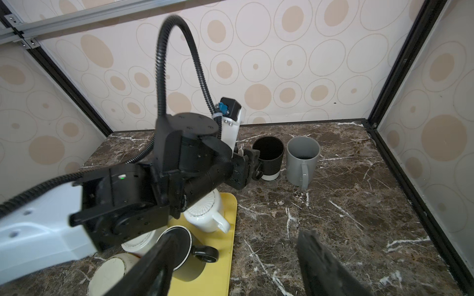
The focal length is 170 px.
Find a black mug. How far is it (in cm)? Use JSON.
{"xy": [270, 146], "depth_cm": 49.5}
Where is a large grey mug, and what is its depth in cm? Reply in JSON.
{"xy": [303, 149], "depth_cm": 46.3}
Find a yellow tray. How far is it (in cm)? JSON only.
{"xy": [211, 284], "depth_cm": 35.6}
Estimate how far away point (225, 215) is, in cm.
45.2
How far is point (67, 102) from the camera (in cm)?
70.0
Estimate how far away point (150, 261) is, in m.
0.070
